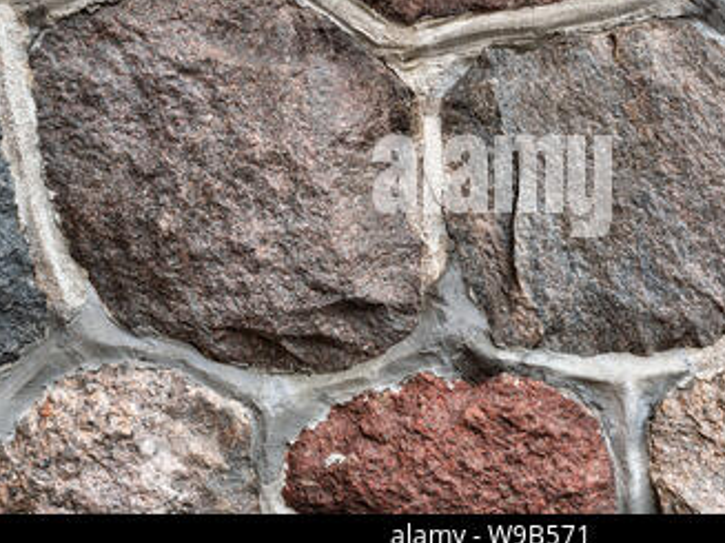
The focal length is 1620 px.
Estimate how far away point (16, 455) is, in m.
1.127
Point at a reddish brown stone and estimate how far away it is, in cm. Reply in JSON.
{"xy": [227, 173], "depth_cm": 113.3}
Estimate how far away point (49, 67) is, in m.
1.129
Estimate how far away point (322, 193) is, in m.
1.139
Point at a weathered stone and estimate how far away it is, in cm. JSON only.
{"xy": [675, 196], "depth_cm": 115.3}
